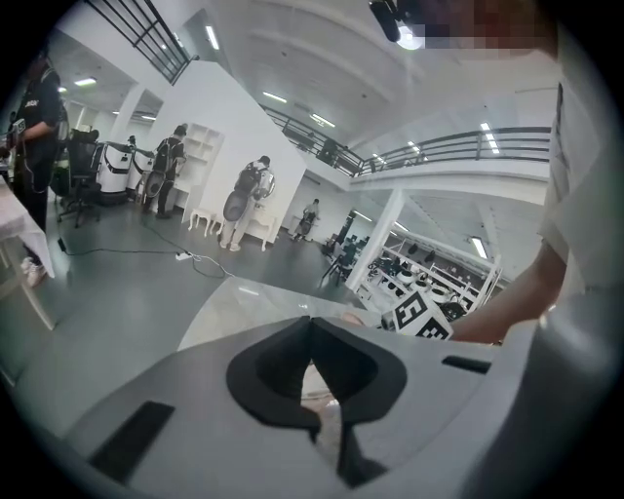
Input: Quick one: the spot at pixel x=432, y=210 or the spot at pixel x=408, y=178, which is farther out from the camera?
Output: spot at pixel x=432, y=210
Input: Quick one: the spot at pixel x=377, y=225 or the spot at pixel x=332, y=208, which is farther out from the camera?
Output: spot at pixel x=332, y=208
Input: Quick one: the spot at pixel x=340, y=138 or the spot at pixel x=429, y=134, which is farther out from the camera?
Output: spot at pixel x=340, y=138
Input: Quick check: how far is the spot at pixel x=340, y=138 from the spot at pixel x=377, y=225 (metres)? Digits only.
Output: 6.14
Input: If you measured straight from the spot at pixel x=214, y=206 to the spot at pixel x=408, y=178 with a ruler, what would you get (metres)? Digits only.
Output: 4.17
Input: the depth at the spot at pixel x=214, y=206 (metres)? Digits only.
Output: 2.82
